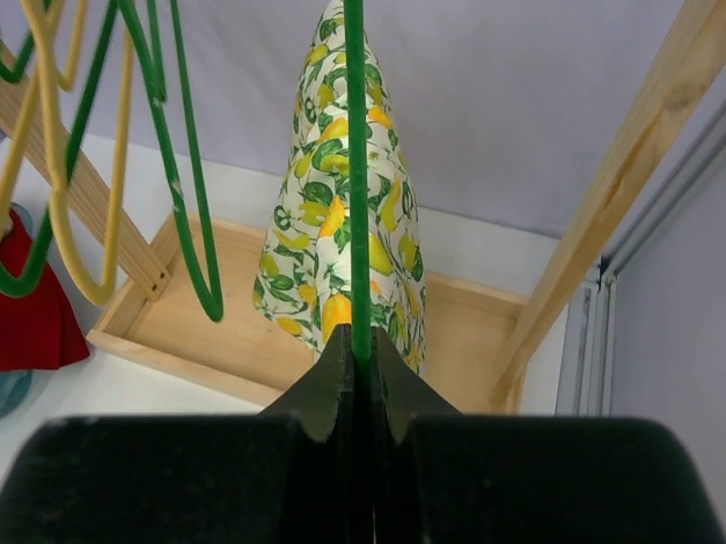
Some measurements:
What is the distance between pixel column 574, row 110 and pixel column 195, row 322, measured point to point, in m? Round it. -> 0.58 meters
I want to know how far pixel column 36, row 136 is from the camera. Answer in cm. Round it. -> 44 centimeters
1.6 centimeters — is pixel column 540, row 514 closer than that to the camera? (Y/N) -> N
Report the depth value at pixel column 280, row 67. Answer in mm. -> 611 millimeters
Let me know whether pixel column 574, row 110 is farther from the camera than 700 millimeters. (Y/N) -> N
